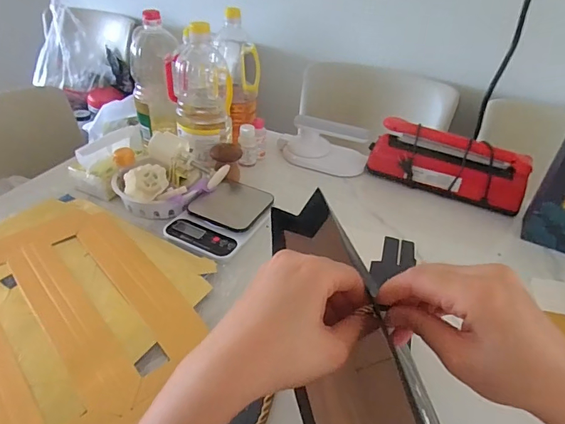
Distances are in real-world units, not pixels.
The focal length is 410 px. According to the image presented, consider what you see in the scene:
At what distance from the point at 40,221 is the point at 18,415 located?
0.330 meters

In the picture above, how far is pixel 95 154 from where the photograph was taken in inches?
28.02

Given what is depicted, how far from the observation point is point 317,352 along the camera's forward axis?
0.250 metres

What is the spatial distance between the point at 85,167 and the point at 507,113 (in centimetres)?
94.8

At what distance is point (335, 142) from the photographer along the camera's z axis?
2.904 ft

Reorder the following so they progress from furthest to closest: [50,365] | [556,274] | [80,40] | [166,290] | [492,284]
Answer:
[80,40]
[556,274]
[166,290]
[50,365]
[492,284]

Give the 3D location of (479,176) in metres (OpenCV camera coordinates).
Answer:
(0.365, -0.065, 0.763)

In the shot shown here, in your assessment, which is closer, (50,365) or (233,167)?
(50,365)

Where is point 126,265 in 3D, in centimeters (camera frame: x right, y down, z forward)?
(-22.6, 7.8, 59.8)

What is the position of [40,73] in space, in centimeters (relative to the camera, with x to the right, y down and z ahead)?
(-78.3, -44.7, 133.4)

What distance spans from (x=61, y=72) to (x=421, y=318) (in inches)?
55.82

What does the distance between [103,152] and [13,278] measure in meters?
0.256

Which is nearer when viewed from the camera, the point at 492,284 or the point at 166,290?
the point at 492,284

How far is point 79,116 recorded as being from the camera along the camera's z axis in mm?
1311

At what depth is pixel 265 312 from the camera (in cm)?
24.2

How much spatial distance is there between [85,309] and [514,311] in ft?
1.625

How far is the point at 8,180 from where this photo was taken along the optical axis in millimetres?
867

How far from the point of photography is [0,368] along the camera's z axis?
464 mm

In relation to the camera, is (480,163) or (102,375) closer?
(102,375)

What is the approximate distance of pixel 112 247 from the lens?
625 mm

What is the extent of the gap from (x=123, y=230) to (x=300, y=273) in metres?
0.484

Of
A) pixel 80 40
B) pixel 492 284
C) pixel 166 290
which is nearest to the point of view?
pixel 492 284

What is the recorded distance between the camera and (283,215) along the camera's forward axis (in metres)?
0.389
